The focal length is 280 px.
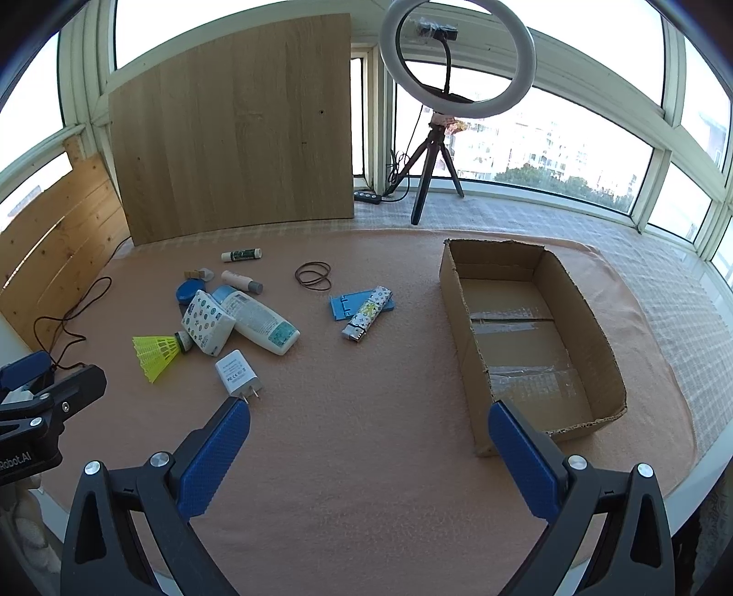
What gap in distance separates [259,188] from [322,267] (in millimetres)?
224

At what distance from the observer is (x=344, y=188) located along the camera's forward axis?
474 millimetres

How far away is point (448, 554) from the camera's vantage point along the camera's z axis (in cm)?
17.1

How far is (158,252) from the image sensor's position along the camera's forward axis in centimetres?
47.6

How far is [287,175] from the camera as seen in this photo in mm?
453

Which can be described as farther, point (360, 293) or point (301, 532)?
point (360, 293)

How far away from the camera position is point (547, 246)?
0.46 metres

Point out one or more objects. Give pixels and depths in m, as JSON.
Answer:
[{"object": "yellow shuttlecock", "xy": [157, 350], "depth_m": 0.268}, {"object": "white charger plug", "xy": [237, 372], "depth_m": 0.269}, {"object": "patterned tissue pack", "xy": [206, 322], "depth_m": 0.295}, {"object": "white lotion bottle", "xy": [261, 321], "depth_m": 0.312}, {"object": "tripod", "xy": [435, 151], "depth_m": 0.446}, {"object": "open cardboard box", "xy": [526, 334], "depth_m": 0.320}]

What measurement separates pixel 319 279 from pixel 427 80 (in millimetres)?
398

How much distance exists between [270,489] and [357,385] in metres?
0.14

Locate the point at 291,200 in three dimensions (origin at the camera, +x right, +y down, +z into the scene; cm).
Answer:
(-14.2, -22.1, 48.3)

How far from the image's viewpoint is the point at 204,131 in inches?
14.91

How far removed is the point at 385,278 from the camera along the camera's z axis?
393 millimetres

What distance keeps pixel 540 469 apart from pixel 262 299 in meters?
0.37

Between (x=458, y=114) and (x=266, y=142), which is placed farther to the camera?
(x=266, y=142)

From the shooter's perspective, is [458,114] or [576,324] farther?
[458,114]

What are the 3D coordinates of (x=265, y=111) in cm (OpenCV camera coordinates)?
(-17.9, -36.0, 37.3)

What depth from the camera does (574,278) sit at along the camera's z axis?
15.77 inches
